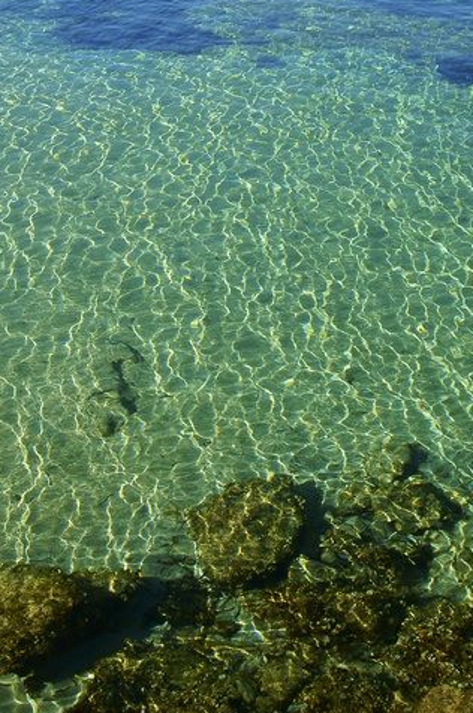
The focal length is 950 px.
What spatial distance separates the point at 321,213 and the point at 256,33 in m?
7.36

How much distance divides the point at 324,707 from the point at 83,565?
2377 millimetres

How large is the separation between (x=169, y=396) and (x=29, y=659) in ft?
9.83

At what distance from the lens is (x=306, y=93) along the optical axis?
15.3 meters

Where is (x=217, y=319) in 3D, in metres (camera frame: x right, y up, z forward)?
(-0.20, 0.42, 10.57)

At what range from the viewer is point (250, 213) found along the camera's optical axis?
12240 millimetres

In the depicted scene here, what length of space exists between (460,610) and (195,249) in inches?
225

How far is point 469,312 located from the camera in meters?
10.4

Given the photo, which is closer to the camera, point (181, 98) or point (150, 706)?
point (150, 706)

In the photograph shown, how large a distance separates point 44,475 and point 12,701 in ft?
7.25

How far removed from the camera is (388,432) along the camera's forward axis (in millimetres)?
9158

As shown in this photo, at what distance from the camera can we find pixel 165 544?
8.33 meters

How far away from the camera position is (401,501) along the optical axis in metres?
8.46

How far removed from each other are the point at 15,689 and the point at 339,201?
7.19m

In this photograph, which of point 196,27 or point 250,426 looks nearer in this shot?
point 250,426

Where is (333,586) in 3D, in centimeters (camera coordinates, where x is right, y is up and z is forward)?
(78, -177, 782)

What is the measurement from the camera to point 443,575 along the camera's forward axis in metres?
7.83

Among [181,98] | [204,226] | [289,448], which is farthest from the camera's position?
[181,98]

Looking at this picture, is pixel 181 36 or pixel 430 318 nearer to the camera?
pixel 430 318

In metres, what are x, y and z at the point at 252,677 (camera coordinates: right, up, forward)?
(0.14, -2.21, 7.18)

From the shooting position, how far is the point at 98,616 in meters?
7.66

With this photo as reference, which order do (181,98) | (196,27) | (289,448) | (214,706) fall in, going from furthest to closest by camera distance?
(196,27) → (181,98) → (289,448) → (214,706)

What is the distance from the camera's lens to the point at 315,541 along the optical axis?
27.0 feet
